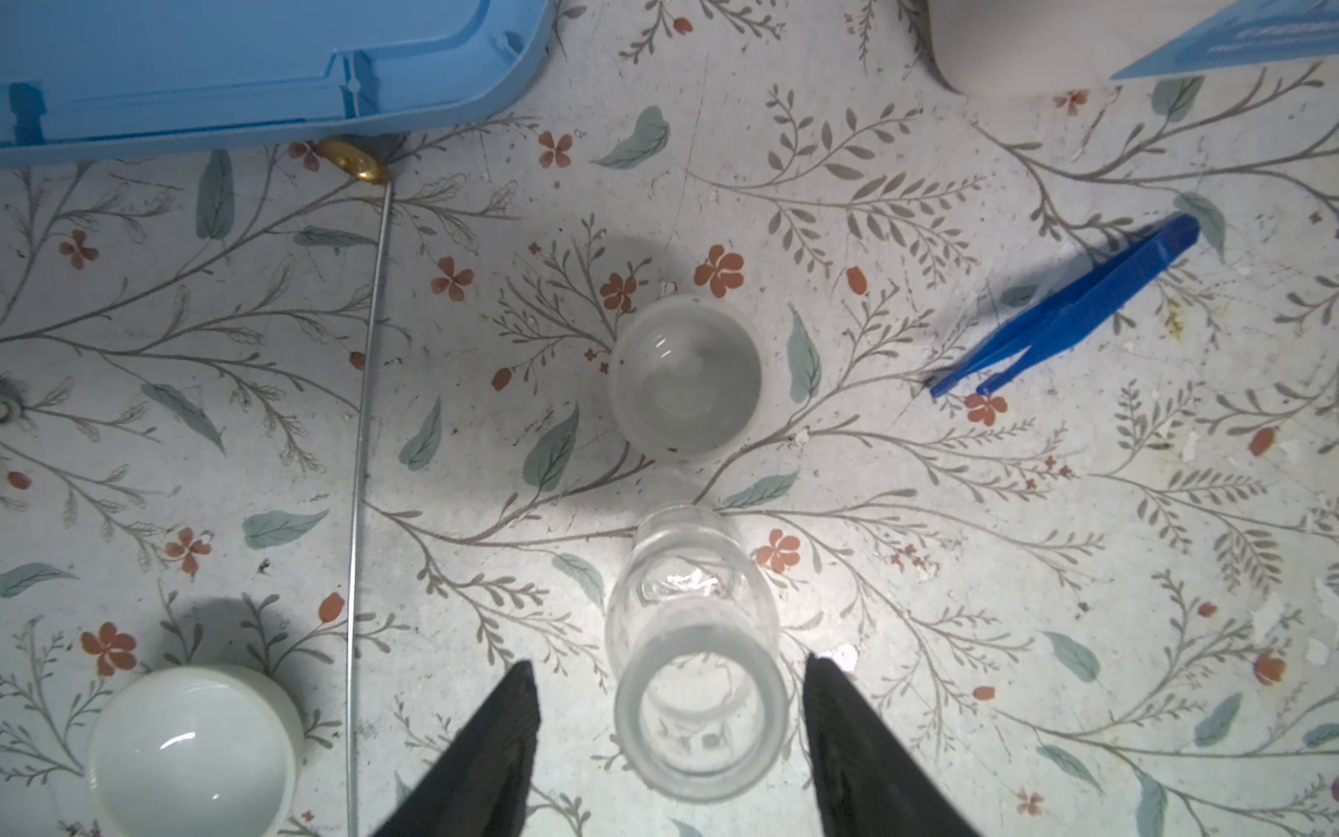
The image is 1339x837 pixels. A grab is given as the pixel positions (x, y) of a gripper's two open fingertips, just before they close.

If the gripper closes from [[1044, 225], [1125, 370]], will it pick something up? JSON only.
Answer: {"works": true}

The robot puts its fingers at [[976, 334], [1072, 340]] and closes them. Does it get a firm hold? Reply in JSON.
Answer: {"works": false, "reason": "finger_hits_object"}

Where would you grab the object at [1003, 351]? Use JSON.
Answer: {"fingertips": [[1048, 265], [1091, 352]]}

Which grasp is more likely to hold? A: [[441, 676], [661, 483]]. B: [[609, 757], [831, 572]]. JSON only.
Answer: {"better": "B", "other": "slips"}

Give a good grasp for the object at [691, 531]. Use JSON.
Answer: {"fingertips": [[552, 613], [831, 657]]}

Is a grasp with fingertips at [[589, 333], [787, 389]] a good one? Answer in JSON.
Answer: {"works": true}

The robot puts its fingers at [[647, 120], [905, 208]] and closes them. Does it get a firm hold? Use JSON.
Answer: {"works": false, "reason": "misses"}

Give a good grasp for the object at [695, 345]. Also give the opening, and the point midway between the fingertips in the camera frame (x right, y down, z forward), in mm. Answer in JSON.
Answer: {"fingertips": [[593, 354], [774, 407]], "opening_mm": 63, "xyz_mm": [5, -12, 157]}

